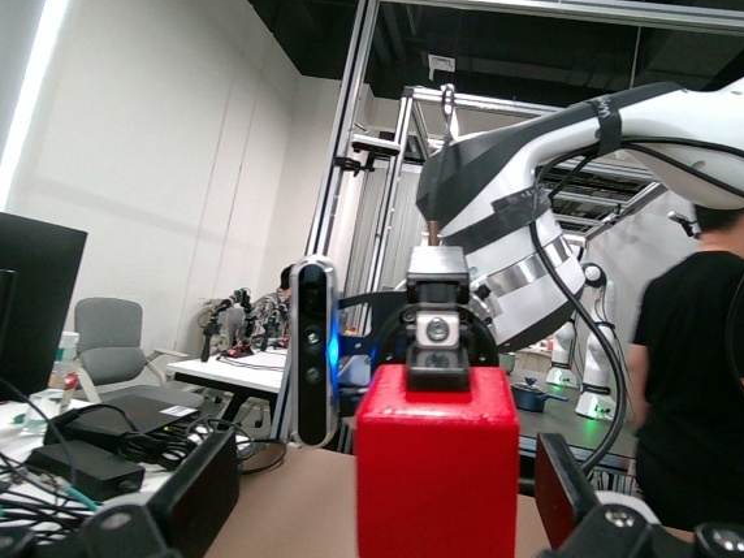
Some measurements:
If I'm looking through this camera, how far away is the block at (436, 467)? Round it. Answer: About 15 centimeters
